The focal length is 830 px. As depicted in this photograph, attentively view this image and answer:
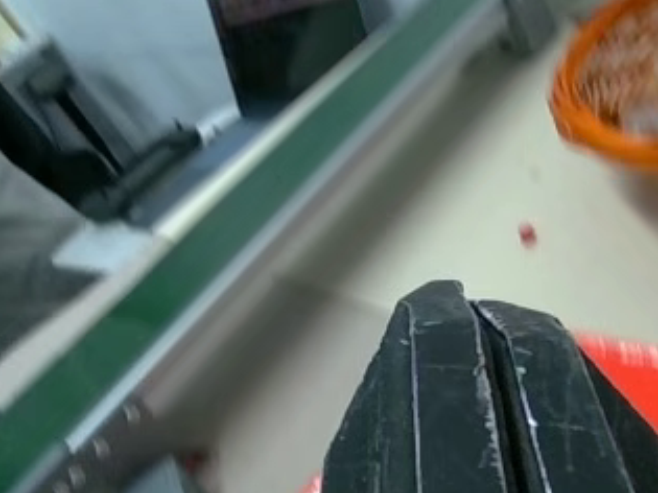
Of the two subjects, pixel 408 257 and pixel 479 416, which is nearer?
pixel 479 416

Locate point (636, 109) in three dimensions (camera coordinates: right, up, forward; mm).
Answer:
(163, 73, 427)

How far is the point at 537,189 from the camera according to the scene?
20.26 inches

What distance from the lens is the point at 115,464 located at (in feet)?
1.42

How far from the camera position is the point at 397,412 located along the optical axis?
6.9 centimetres

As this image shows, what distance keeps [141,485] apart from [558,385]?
0.39m

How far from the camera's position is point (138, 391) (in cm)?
43.9

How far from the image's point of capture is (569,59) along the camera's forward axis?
473 millimetres

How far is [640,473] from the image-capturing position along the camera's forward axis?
0.205 ft

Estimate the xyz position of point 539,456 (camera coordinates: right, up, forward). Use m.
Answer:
(0.017, -0.016, 0.063)

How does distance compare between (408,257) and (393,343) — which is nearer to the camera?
(393,343)

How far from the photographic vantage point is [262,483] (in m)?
0.43

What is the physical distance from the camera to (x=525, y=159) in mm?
549

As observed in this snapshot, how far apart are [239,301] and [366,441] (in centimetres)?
41.3

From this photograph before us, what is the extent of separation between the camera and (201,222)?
1.833ft

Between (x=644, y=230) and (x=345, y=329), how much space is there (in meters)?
0.18

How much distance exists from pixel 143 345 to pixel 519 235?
0.742ft

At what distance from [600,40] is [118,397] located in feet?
1.13

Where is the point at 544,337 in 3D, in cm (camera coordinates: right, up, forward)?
(2.1, -0.9, 7.7)

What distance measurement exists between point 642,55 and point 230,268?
27.8 cm
